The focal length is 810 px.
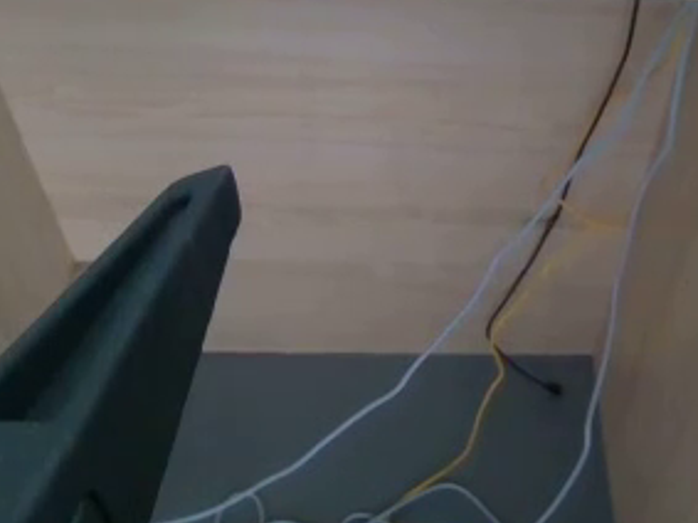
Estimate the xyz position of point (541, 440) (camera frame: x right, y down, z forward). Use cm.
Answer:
(27.2, 25.6, 114.3)

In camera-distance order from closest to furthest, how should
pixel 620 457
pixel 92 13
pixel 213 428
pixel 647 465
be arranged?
pixel 92 13 < pixel 647 465 < pixel 620 457 < pixel 213 428

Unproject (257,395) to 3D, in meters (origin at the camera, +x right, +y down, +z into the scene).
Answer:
(-0.127, 0.193, 1.214)

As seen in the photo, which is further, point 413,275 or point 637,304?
point 413,275

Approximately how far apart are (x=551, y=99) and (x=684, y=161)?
162 millimetres

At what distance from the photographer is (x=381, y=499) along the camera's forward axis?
1.117 meters

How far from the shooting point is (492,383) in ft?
3.914

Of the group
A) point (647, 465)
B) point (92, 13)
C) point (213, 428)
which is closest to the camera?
point (92, 13)

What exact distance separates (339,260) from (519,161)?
0.290 metres

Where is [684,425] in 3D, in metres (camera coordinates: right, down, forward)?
(0.345, 0.172, 0.808)

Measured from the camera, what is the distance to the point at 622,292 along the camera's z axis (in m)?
1.046

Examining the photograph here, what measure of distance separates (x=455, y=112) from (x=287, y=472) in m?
0.552

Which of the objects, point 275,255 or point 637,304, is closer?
point 637,304

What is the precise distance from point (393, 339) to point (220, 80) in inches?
19.37

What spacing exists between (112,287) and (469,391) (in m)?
1.118

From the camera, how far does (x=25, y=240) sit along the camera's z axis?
99.0 centimetres

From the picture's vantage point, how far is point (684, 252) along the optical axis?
80.5cm

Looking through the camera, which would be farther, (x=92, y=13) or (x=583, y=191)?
(x=583, y=191)

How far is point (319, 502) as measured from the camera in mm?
1122

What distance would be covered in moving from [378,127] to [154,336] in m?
0.841

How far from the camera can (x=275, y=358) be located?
1.246 meters

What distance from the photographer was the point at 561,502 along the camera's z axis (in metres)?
1.097

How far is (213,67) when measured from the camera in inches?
34.98
